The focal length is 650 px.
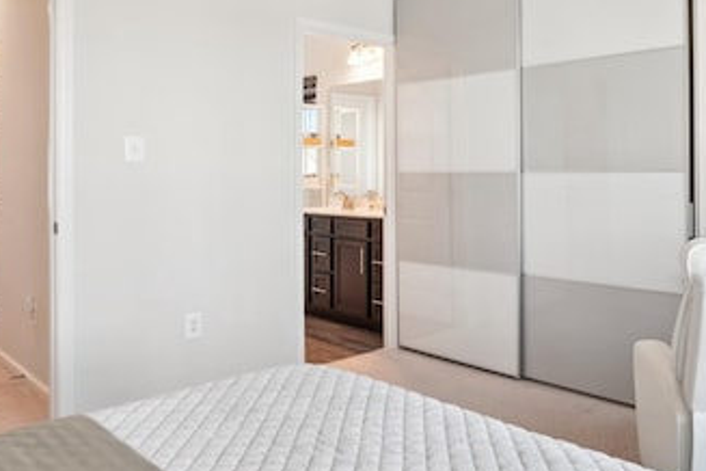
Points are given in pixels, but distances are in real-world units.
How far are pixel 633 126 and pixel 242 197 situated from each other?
2.09m

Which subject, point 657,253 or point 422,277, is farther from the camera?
point 422,277

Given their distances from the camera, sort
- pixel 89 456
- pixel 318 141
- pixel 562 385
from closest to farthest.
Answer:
pixel 89 456 < pixel 562 385 < pixel 318 141

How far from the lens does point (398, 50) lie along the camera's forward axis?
4292 mm

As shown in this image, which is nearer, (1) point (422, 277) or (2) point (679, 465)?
(2) point (679, 465)

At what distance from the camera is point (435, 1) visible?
398 centimetres

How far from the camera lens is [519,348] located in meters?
3.70

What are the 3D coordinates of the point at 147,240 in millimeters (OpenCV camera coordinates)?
(-948, 12, 3353)

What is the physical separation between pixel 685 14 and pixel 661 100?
1.38ft

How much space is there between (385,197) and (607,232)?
5.81 ft

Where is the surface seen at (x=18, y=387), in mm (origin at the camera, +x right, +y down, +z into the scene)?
(-1805, 824, 4089)

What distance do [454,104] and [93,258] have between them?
2.13m

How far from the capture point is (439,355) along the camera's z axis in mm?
4226

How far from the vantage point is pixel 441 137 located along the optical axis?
406 centimetres

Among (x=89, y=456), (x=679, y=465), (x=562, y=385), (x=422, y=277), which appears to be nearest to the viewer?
(x=89, y=456)

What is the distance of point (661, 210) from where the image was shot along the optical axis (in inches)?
116

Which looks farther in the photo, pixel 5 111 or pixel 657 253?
pixel 5 111

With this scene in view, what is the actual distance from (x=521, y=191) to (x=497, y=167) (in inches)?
8.5

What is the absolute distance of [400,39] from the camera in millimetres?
4257

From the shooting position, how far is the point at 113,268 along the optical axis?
326 centimetres

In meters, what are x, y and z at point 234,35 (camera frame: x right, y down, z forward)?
(-0.61, -1.07, 3.55)

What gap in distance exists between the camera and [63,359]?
3.16 metres

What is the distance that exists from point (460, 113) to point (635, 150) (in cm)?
120
